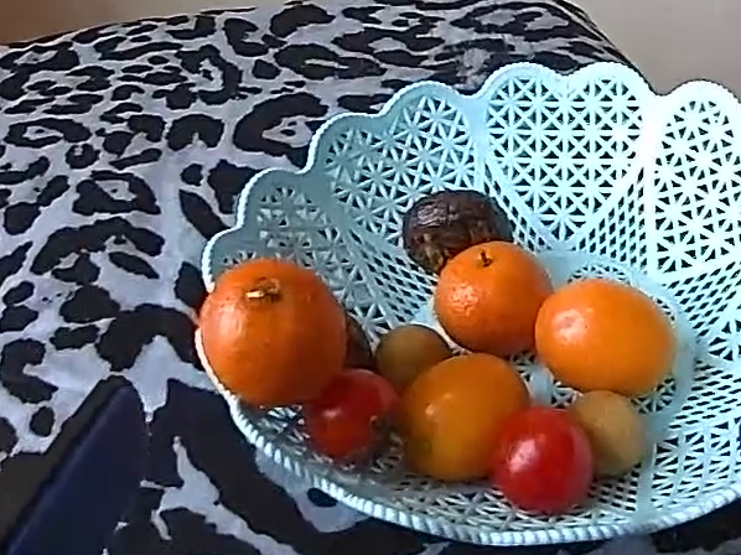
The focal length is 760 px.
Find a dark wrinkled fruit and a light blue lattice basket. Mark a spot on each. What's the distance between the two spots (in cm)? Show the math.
Dark wrinkled fruit: pixel (455, 219), depth ≈ 27.1 cm
Light blue lattice basket: pixel (703, 202), depth ≈ 28.9 cm
Offset across the image ≈ 9.9 cm
Depth offset = 28.9 − 27.1 = 1.8 cm
Straight-line distance = √(offset across the image² + depth offset²) = √(9.9² + 1.8²) = 10.1 cm
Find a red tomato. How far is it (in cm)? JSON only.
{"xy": [544, 471], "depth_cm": 18.5}
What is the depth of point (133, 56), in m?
0.532
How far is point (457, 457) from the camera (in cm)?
20.4
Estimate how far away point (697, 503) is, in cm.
15.3
